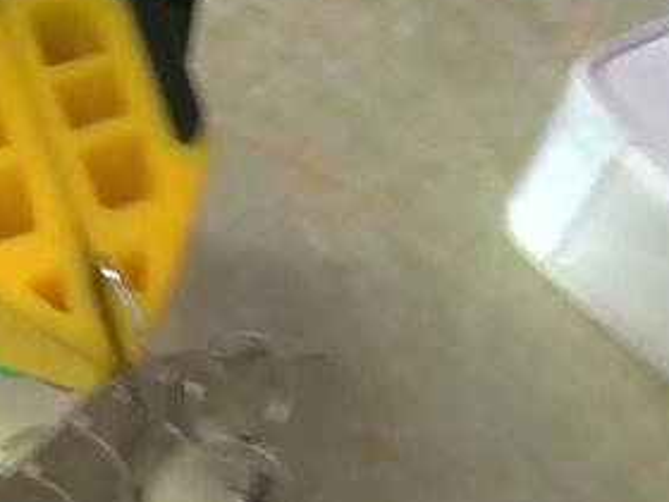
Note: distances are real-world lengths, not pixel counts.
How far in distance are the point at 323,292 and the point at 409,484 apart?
3.90 inches

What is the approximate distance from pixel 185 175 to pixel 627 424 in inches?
13.48

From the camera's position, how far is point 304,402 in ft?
1.310

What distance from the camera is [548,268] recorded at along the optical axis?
19.02 inches

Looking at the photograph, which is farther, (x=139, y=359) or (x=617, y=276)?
(x=617, y=276)

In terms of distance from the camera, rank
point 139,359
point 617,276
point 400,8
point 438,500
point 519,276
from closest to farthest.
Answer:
point 139,359, point 438,500, point 617,276, point 519,276, point 400,8

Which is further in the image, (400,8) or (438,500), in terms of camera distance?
(400,8)

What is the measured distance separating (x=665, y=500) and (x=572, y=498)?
0.041 meters

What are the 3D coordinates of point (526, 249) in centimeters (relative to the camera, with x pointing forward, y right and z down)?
(49.0, 9.4, -0.1)

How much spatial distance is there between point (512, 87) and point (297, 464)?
0.307 metres

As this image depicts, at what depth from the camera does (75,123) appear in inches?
5.54

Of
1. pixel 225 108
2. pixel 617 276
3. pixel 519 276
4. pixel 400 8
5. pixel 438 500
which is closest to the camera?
pixel 438 500

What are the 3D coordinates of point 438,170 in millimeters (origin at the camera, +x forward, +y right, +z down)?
(521, 54, -44)

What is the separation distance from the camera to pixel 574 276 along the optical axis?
47.2 cm

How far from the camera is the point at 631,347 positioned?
0.462m

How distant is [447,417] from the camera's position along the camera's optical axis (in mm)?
413

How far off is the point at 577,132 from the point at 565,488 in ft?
0.519

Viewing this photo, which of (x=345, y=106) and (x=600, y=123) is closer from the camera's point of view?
(x=600, y=123)

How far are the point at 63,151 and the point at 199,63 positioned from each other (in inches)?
16.23

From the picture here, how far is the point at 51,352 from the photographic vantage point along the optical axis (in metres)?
0.133

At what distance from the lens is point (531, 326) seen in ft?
1.513

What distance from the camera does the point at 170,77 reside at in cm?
14.4

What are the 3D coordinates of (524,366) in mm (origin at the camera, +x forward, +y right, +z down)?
(443, 84, 52)
